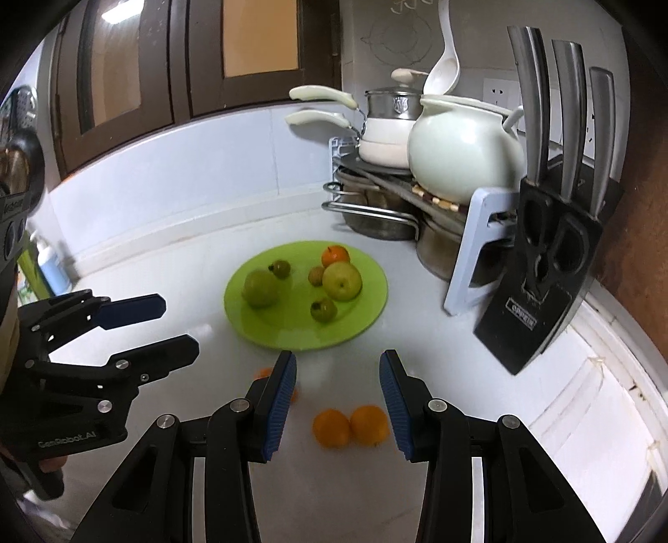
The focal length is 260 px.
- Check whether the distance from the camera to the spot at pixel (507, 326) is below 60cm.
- Yes.
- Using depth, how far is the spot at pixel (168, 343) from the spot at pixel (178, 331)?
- 22.8cm.
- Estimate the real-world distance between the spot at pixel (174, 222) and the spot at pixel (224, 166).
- 16.6cm.
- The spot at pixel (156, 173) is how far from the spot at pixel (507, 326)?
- 65.3cm.
